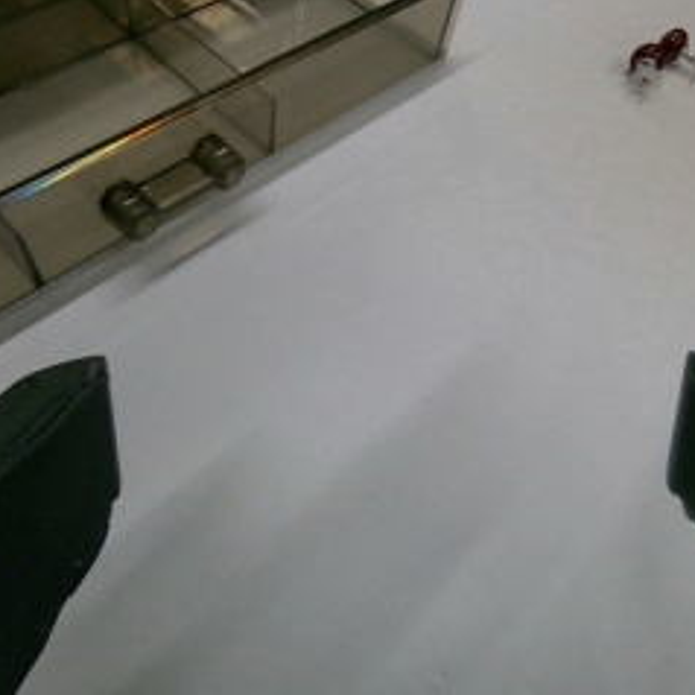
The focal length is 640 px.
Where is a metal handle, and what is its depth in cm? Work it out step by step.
Location: (135, 202)
Opposite edges: (114, 220), (232, 150)
Apparent size = sqrt((232 - 114)**2 + (220 - 150)**2) = 137 px
Actual size ~ 3.3 cm
Depth = focal length * actual size / apparent size = 640 * 3.3 / 137 = 15.4 cm
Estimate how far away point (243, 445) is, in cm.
13.3
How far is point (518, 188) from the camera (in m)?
0.183
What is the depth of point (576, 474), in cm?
13.7
